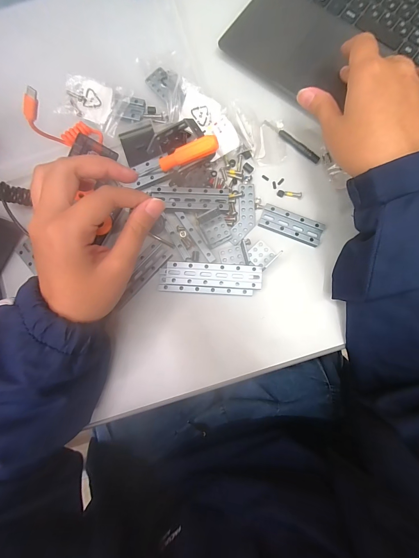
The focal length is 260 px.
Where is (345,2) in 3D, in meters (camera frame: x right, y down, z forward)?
(0.148, -0.300, 0.283)

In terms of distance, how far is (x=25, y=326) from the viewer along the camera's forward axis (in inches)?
7.58

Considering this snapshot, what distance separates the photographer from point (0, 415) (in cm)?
18.8

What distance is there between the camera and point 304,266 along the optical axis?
270 mm

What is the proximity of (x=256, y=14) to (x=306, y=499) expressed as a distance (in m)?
0.491

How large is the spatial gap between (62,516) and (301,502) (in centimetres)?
20.8

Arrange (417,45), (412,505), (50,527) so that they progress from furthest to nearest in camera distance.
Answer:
(417,45), (50,527), (412,505)

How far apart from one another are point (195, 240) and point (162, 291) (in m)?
0.063

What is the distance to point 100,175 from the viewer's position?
0.189 m

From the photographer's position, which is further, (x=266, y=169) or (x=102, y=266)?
(x=266, y=169)

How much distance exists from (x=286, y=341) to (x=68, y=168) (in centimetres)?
23.8

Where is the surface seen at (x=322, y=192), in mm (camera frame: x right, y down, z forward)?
(119, -91, 275)

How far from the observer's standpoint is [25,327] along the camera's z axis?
0.632 ft

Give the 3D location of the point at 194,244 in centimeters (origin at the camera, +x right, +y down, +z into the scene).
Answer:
(-1.5, -3.6, 27.1)

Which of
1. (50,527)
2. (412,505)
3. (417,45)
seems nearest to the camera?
(412,505)

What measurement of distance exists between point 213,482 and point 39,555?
157mm

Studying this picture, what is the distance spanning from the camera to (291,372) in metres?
0.398

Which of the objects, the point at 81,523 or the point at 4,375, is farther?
the point at 81,523

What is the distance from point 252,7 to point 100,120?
0.213 meters

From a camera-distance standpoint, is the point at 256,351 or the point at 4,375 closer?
the point at 4,375

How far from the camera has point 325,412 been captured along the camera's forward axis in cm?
38.9

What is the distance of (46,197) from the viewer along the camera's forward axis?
17.4 centimetres

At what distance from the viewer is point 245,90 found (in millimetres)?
291
